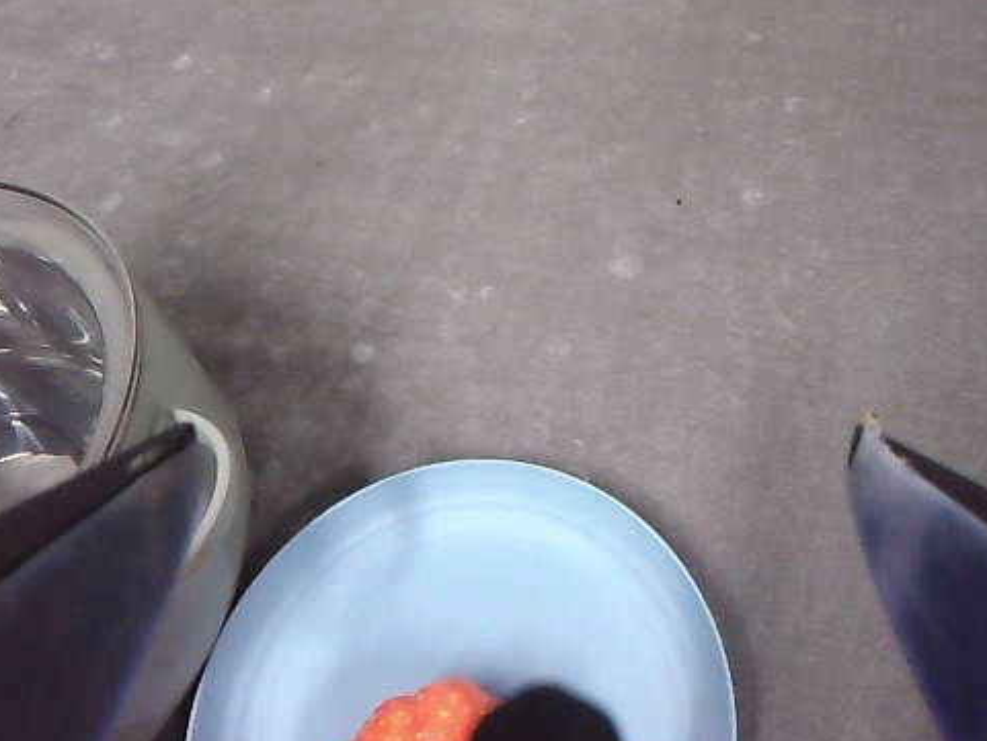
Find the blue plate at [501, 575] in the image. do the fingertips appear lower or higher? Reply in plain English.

The fingertips are higher in the image.

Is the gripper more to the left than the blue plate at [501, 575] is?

no

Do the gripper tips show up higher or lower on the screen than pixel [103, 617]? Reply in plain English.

In the image, the gripper tips appear higher than pixel [103, 617].

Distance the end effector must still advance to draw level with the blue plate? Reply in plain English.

Close to 8.0 inches.

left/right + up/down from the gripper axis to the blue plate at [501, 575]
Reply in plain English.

Move the gripper 0.4 inches to the left and 7.5 inches down.

